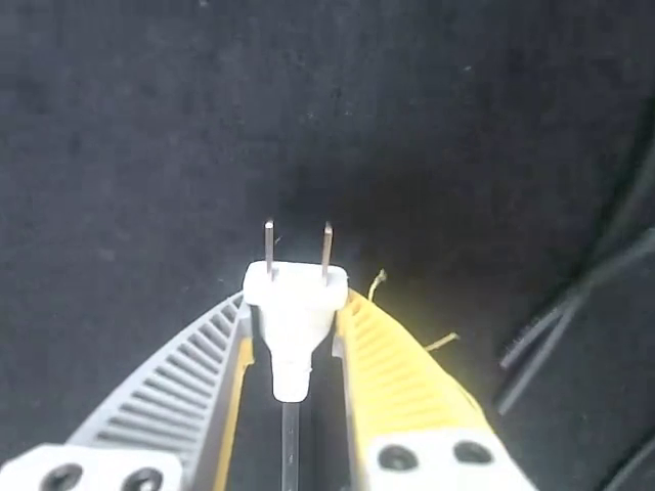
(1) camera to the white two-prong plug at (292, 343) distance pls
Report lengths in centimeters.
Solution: 12.0
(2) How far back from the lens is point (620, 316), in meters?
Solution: 0.134
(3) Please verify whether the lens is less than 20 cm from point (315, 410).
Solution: yep
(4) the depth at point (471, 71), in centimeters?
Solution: 10.6
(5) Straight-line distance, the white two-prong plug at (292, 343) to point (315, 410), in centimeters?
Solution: 4.6
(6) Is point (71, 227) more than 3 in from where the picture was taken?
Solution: yep
